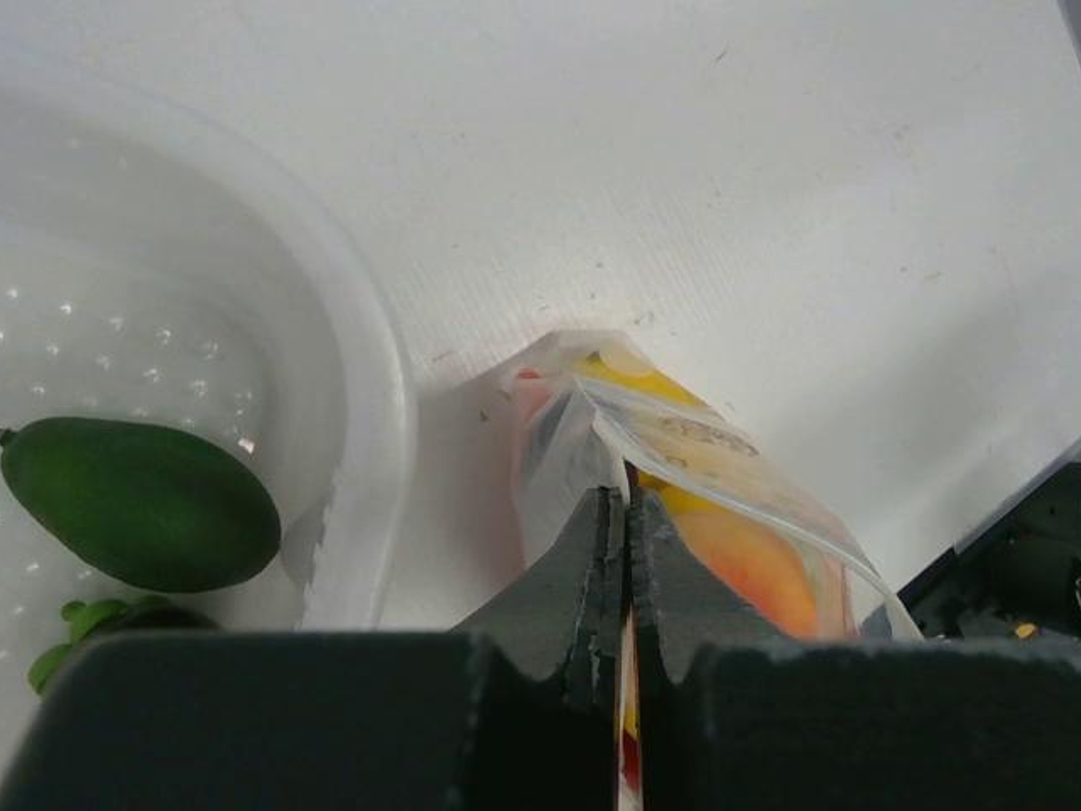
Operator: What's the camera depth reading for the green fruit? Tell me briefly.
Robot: Seen from the camera, the green fruit lies at a depth of 27.2 cm.
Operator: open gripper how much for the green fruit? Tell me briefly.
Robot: To fit around the green fruit, the fingers should spread 6.1 cm.
